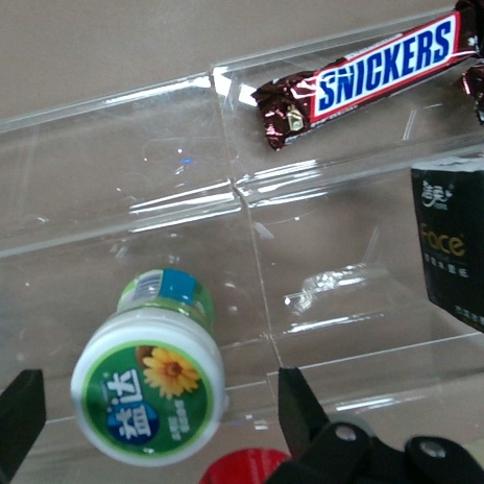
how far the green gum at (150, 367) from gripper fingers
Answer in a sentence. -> The gap between the jaw tips and the green gum at (150, 367) is about 1 in.
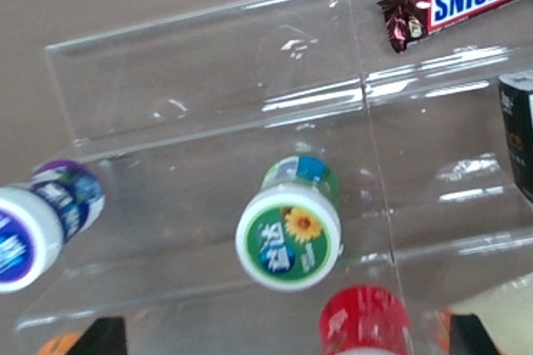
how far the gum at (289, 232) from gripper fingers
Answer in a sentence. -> The gap between the jaw tips and the gum at (289, 232) is about 5 in.
